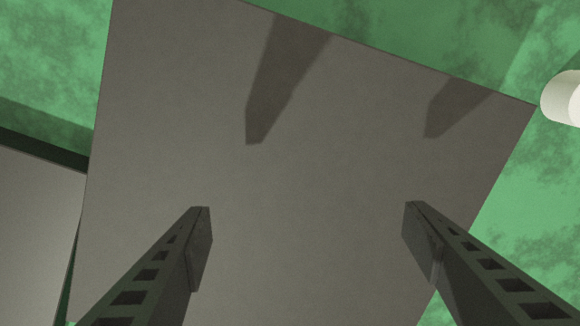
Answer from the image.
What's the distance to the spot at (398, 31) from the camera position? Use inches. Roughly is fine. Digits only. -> 8
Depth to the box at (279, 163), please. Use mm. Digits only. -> 156
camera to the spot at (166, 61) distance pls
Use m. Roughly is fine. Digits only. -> 0.14
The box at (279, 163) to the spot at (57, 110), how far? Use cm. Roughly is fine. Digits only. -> 14
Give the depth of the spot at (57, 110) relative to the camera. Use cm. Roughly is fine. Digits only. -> 20
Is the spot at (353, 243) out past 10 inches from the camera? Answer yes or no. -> no
